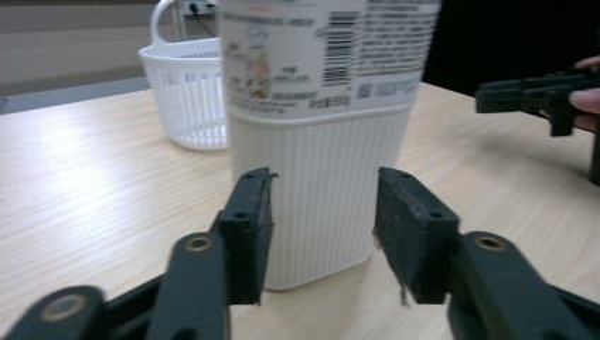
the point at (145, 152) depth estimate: 317 millimeters
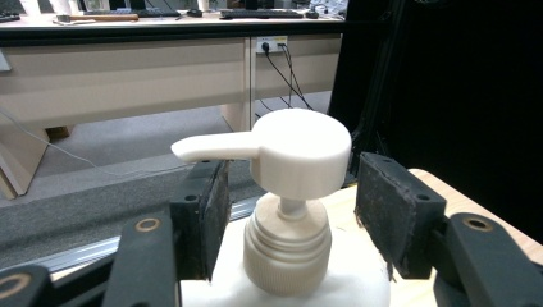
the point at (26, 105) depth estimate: 1154 millimeters
